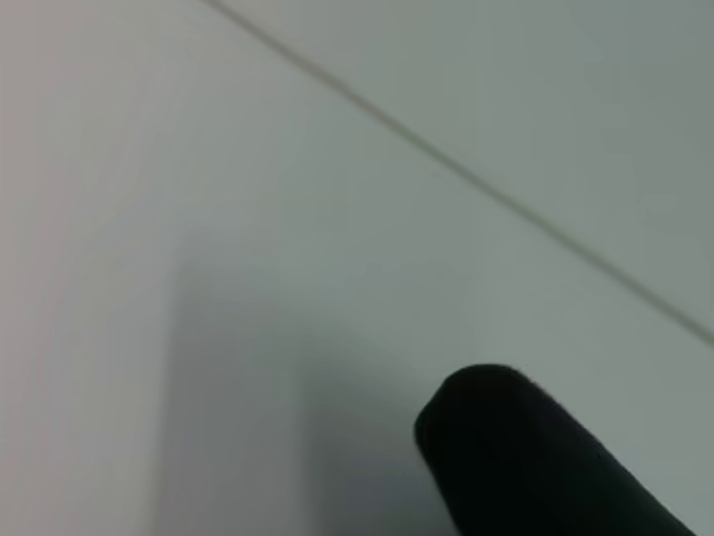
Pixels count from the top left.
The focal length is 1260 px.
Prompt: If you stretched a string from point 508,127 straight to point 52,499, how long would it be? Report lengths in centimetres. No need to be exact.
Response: 19 centimetres.

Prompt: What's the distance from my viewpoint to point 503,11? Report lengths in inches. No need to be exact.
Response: 15 inches.

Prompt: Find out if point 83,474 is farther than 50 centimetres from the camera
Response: Nope.

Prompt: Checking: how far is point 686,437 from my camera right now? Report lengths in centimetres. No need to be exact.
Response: 33 centimetres.

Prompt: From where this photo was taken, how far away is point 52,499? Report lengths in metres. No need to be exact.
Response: 0.19 metres.

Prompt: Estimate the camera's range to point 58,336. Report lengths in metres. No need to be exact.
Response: 0.21 metres.

